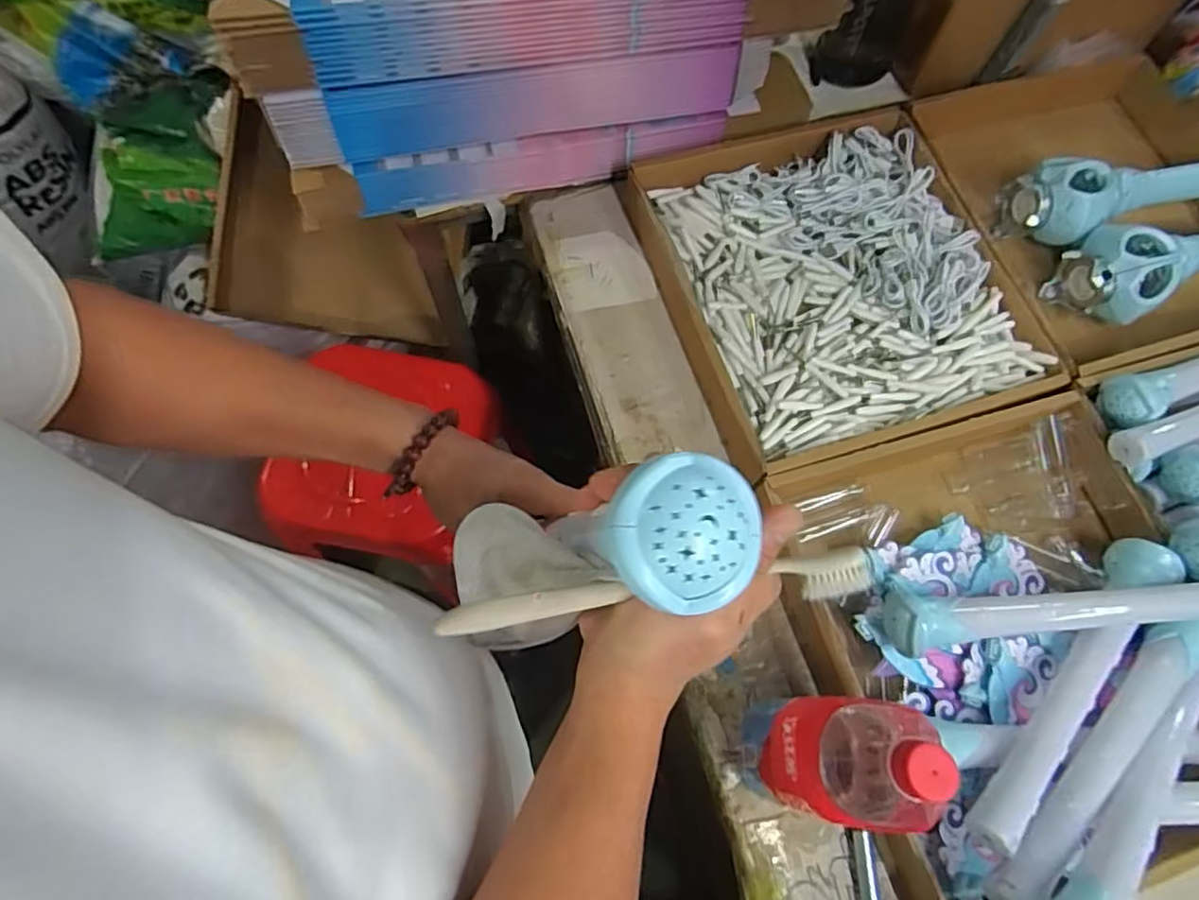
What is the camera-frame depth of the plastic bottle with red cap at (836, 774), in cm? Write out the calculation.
Edge pixels: (740, 748), (960, 776)
True size across the line of sight ≈ 15.3 cm
Size in pixels = √((960 - 740)² + (776 - 748)²) = 222 px
Focal length ≈ 640 px
Distance from the camera = focal length × true size / size in pixels = 640 × 15.3 / 222 = 44.1 cm
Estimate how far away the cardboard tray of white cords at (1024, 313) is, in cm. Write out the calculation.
Edge pixels: (678, 339), (989, 242)
True size across the line of sight ≈ 35.4 cm
Size in pixels = √((989 - 678)² + (339 - 242)²) = 326 px
Distance from the camera = focal length × true size / size in pixels = 640 × 35.4 / 326 = 69.5 cm
